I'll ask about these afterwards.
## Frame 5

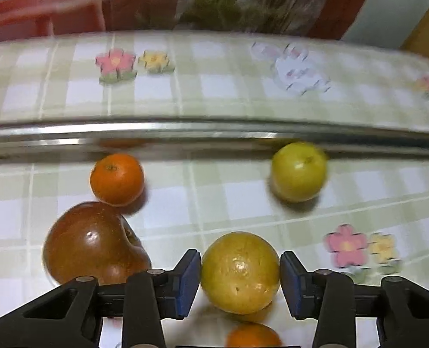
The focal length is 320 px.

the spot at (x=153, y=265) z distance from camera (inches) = 8.6
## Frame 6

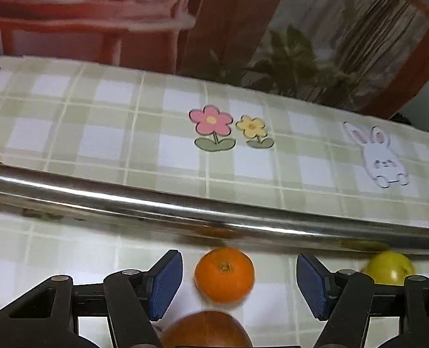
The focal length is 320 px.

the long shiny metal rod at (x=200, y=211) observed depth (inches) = 8.6
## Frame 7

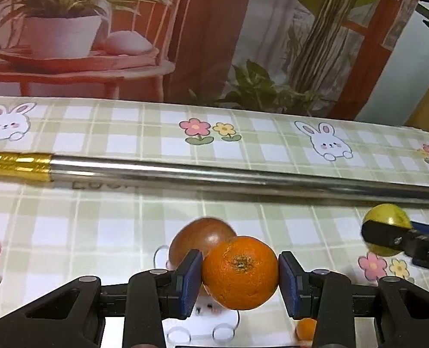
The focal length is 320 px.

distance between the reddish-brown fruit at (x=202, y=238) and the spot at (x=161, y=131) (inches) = 7.9
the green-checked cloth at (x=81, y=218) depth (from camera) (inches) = 11.7
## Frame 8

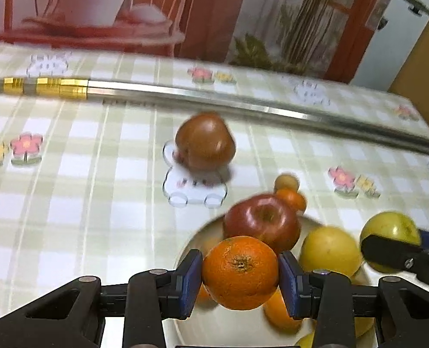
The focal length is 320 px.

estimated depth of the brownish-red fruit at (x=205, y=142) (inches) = 13.4
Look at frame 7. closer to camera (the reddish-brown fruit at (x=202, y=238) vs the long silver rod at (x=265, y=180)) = reddish-brown fruit
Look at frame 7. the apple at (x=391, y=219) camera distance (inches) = 9.3
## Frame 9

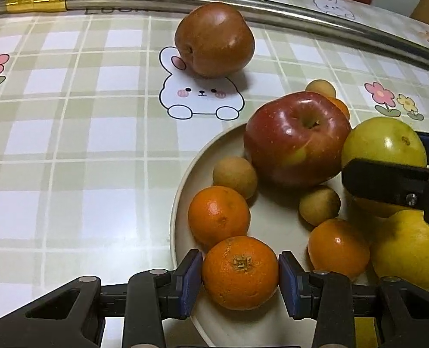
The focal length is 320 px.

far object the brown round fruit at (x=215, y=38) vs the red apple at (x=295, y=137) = brown round fruit
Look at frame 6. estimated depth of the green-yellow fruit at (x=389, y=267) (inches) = 8.7
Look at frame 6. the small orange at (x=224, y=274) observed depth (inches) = 7.7
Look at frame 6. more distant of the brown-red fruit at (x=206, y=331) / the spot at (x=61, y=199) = spot at (x=61, y=199)
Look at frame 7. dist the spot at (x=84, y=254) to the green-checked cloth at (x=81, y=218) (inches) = 1.6
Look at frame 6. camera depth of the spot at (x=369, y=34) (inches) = 18.6
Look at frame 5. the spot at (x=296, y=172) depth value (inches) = 9.4
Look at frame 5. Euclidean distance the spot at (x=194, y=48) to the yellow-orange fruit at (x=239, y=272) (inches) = 10.9
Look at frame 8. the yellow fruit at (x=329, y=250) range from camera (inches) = 10.7
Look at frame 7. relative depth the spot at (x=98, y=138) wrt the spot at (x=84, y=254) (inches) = 4.1
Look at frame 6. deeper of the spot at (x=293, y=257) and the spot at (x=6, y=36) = spot at (x=6, y=36)
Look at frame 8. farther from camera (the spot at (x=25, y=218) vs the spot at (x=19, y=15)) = spot at (x=19, y=15)
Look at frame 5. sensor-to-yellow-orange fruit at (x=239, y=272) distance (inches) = 5.4
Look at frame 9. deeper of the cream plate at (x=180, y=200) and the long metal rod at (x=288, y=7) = long metal rod
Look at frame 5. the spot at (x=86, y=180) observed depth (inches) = 9.4
